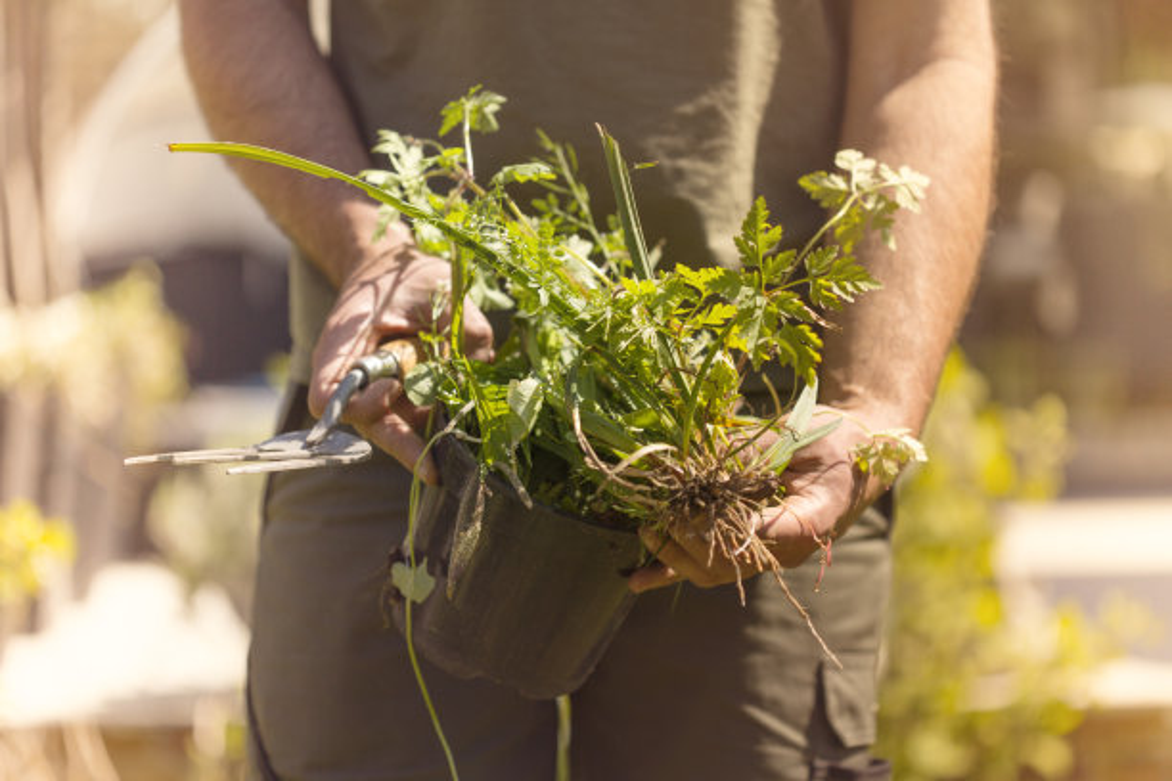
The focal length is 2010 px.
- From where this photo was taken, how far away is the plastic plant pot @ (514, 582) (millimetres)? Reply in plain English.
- The plastic plant pot @ (514, 582) is at a depth of 1217 millimetres.
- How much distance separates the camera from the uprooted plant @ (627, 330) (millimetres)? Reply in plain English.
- From the viewpoint of this photo, the uprooted plant @ (627, 330) is 1183 millimetres away.
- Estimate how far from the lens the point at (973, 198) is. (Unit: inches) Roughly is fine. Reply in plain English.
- The point at (973, 198) appears at a camera distance of 55 inches.
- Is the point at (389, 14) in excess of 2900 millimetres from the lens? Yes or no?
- no
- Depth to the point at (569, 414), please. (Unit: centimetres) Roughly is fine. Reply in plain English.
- Relative to the camera, the point at (569, 414) sits at a depth of 118 centimetres.
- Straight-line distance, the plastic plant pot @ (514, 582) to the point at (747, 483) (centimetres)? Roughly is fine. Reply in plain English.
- The straight-line distance between the plastic plant pot @ (514, 582) and the point at (747, 483) is 16 centimetres.
